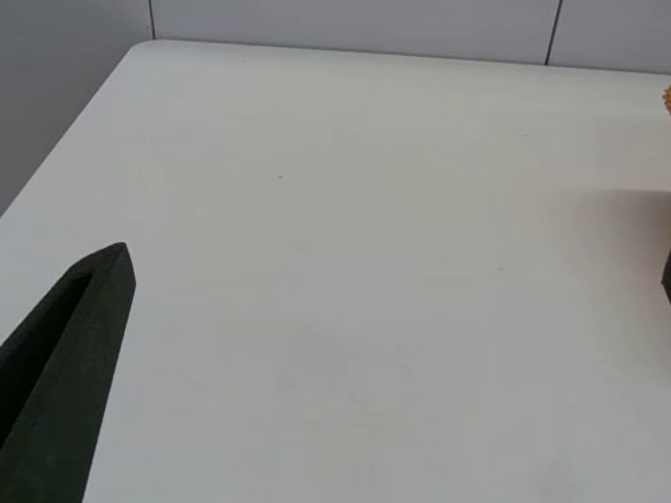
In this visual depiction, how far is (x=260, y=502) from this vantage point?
1.025 feet

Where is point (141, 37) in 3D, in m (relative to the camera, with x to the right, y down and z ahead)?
(-0.198, -0.219, 0.745)

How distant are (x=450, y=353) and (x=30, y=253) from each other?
263 mm

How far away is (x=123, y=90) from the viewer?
0.64 m

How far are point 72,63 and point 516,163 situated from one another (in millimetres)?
480

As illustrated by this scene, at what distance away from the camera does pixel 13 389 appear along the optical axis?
88 millimetres

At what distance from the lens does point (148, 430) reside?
1.118 feet

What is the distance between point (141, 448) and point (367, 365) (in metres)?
0.12

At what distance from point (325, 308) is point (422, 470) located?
4.91 inches

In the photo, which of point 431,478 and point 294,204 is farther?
point 294,204

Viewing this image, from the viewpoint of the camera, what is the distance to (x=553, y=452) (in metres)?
0.34

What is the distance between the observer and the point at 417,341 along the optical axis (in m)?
0.40

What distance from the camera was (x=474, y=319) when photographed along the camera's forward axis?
1.384ft

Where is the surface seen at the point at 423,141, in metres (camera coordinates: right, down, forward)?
(0.075, -0.092, 0.600)

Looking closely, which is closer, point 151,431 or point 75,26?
point 151,431

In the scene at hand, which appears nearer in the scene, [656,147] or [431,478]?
[431,478]

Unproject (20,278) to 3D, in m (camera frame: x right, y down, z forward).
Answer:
(-0.186, 0.017, 0.422)

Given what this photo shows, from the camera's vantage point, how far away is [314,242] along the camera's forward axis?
1.552 ft

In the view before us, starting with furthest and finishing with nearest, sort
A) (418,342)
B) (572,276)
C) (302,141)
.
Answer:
(302,141) > (572,276) > (418,342)

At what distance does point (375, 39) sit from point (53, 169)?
365 millimetres

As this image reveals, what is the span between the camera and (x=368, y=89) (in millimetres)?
675

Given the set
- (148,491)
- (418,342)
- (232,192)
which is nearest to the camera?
(148,491)

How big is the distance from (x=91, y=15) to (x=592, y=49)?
515 millimetres
